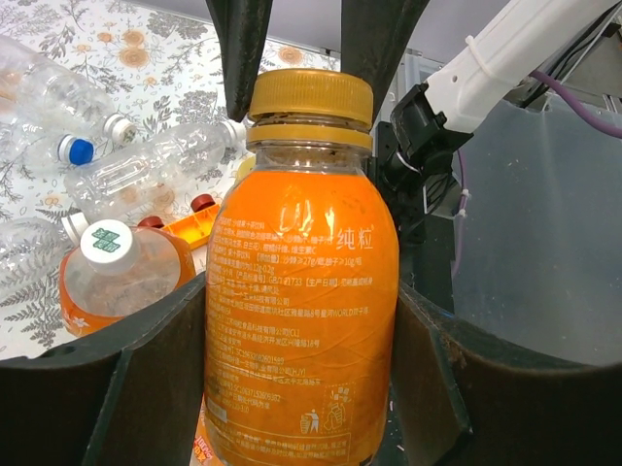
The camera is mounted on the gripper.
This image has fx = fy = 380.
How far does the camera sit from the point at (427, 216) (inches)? 21.0 inches.
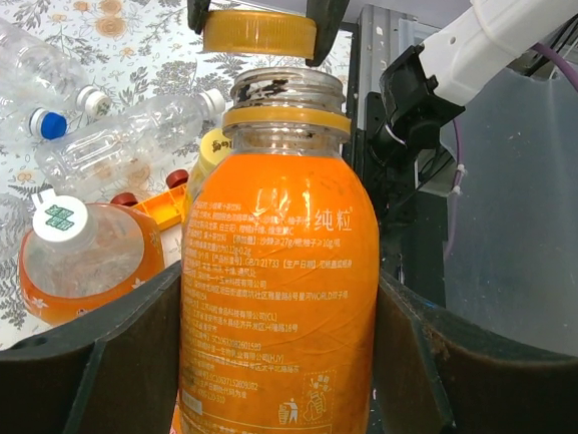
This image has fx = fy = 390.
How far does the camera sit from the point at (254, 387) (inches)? 3.8 inches.
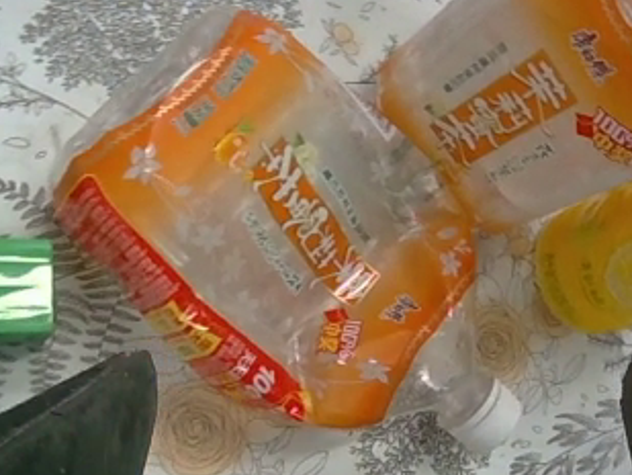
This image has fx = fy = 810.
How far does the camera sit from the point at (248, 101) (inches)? 10.9 inches.
